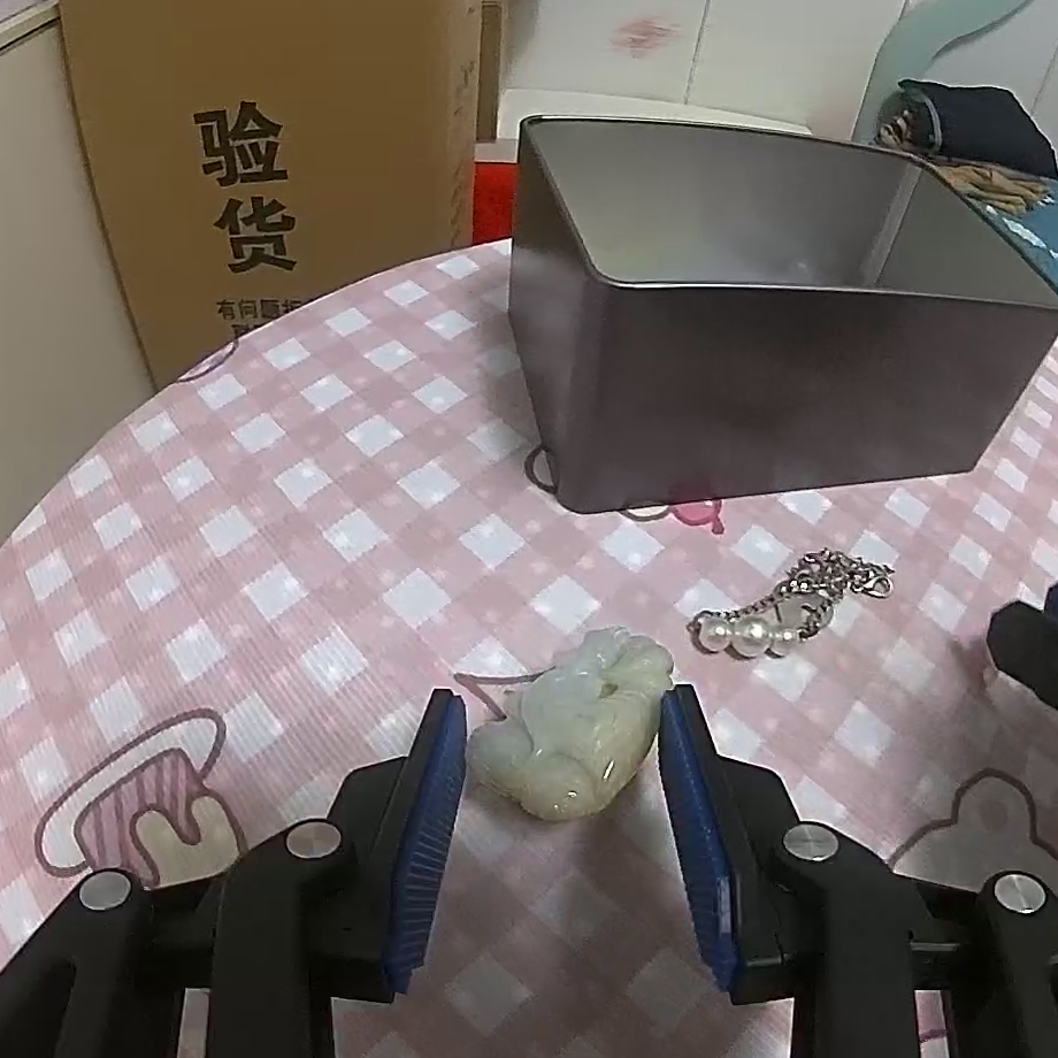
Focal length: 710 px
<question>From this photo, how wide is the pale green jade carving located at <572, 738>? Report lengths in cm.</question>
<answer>2.5 cm</answer>
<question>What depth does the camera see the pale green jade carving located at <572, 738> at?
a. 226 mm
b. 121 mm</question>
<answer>b</answer>
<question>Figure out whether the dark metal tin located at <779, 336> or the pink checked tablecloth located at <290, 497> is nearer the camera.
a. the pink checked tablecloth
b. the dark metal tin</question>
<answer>b</answer>
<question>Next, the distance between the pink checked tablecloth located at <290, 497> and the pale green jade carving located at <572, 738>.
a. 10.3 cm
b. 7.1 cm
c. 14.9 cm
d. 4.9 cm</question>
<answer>a</answer>
